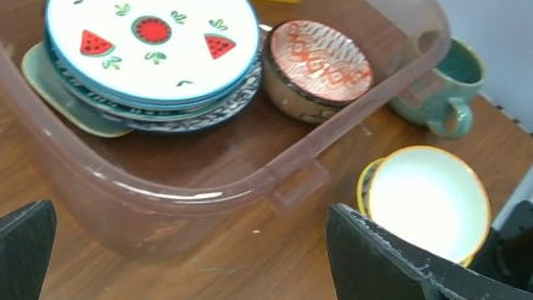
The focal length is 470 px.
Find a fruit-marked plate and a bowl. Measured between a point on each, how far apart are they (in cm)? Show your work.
Fruit-marked plate: pixel (151, 27), depth ≈ 46.3 cm
Bowl: pixel (424, 195), depth ≈ 43.5 cm
Gap in the image plane ≈ 30.5 cm
Depth gap = 46.3 - 43.5 = 2.8 cm
Distance = √(gap in the image plane² + depth gap²) = √(30.5² + 2.8²) = 30.6 cm
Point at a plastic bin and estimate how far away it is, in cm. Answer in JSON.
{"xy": [151, 195], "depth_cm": 25.4}
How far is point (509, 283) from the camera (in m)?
0.464
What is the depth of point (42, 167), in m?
0.422
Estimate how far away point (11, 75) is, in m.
0.277
